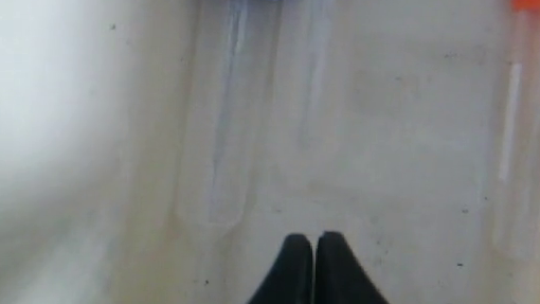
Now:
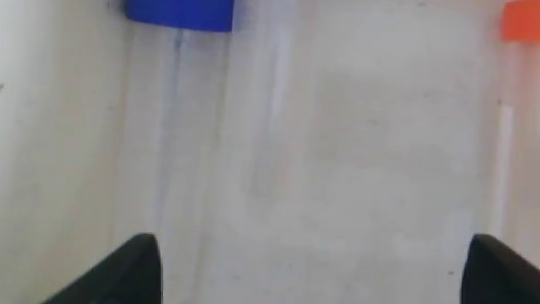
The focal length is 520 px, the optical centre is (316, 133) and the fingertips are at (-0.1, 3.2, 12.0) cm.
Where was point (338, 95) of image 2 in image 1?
[372, 56]
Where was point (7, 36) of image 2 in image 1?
out of view
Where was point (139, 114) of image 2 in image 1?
[204, 66]
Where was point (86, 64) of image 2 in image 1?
[167, 19]
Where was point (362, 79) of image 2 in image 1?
[393, 42]
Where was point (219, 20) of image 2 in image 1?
out of view
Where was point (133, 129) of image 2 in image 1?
[199, 79]
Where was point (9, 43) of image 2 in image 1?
out of view
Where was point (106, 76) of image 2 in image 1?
[180, 32]
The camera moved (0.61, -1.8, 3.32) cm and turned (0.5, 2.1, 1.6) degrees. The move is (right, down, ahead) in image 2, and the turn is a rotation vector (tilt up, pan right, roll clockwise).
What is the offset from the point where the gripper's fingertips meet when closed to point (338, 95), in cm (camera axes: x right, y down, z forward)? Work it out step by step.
Same point in image 1: (372, 56)
Lens distortion: small
Without the rotation = (372, 56) rotated by (-0.5, -2.1, -1.6) degrees = (351, 60)
Parallax in y = 60 - 95 = -35 px
Pixels from centre = 60 - 133 = -73 px
Depth = (focal length * move down - pixels from centre * move ahead) / parallax = (520 * (-1.8) - (-73) * 3.32) / (-35) = (-936 - (-242.36)) / (-35) = -693.64 / (-35) = 19.8 cm
Right of the camera = (x - centre x) * depth / focal length = (338 - 316) * 19.8 / 520 = 0.8 cm
Down from the camera = (y - centre y) * depth / focal length = (95 - 133) * 19.8 / 520 = -1.4 cm
Offset = (right, down, depth) - fingertips = (0.8, -1.4, 19.8) - (-0.1, 3.2, 12.0) = (0.9, -4.6, 7.8) cm
Is that point where the fingertips would close? no
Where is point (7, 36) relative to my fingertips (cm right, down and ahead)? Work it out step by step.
Same point in image 1: out of view, so can't triangulate
Depth: about 12.3 cm
Right of the camera = (x - centre x) * depth / focal length = (7 - 316) * 12.3 / 520 = -7.3 cm
Down from the camera = (y - centre y) * depth / focal length = (36 - 133) * 12.3 / 520 = -2.3 cm
Offset = (right, down, depth) - fingertips = (-7.3, -2.3, 12.3) - (-0.1, 3.2, 12.0) = (-7.2, -5.5, 0.3) cm
Is that point where the fingertips would close? no
